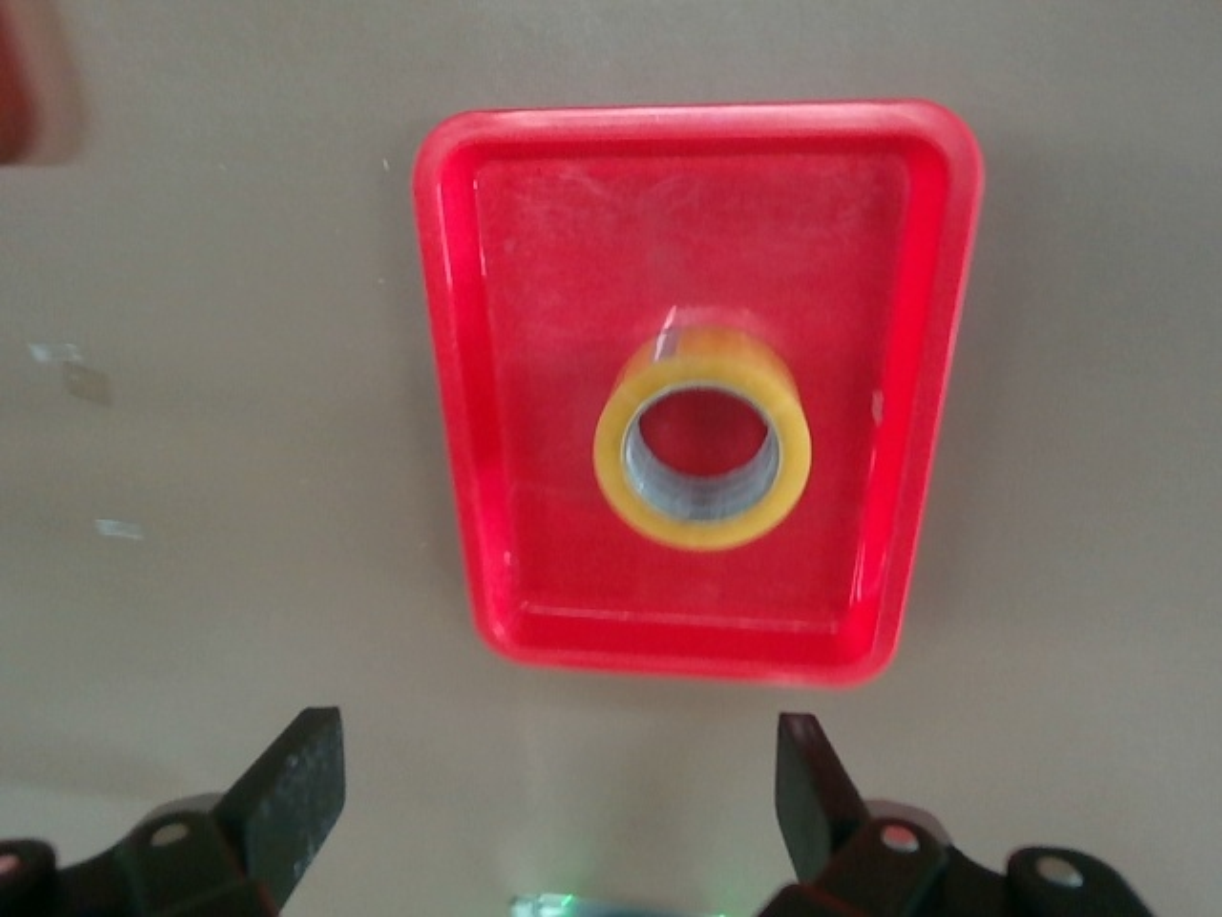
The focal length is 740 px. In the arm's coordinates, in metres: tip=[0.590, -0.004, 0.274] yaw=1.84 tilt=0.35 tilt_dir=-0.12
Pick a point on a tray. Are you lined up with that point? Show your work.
Tray: pixel (573, 249)
Where the gripper would land: (650, 386)
Error right in the picture: about -0.046 m
Error up in the picture: about 0.058 m
Picture right, in the arm's axes = (cos(yaw), sin(yaw)) = (cos(1.84), sin(1.84)) = (-0.266, 0.964)
Picture up, in the arm's axes = (-sin(yaw), cos(yaw)) = (-0.964, -0.266)
Move = error right * picture right + error up * picture up = -0.046 * (-0.266, 0.964) + 0.058 * (-0.964, -0.266) = (-0.044, -0.060) m
Goal = tip + move = (0.590, -0.004) + (-0.044, -0.060) = (0.546, -0.064) m
Length of the move = sqrt((-0.044)^2 + (-0.060)^2) = 0.074 m
Lined up (within 0.02 m)? 0.074 >= 0.02, so no
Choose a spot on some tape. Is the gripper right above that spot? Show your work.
Tape: pixel (615, 459)
Where the gripper would land: (650, 386)
Error right in the picture: about -0.019 m
Error up in the picture: about -0.042 m
Picture right, in the arm's axes = (cos(yaw), sin(yaw)) = (cos(1.84), sin(1.84)) = (-0.266, 0.964)
Picture up, in the arm's axes = (-sin(yaw), cos(yaw)) = (-0.964, -0.266)
Move = error right * picture right + error up * picture up = -0.019 * (-0.266, 0.964) + (-0.042) * (-0.964, -0.266) = (0.046, -0.007) m
Goal = tip + move = (0.590, -0.004) + (0.046, -0.007) = (0.636, -0.011) m
Length of the move = sqrt(0.046^2 + (-0.007)^2) = 0.047 m
Lined up (within 0.02 m)? 0.047 >= 0.02, so no
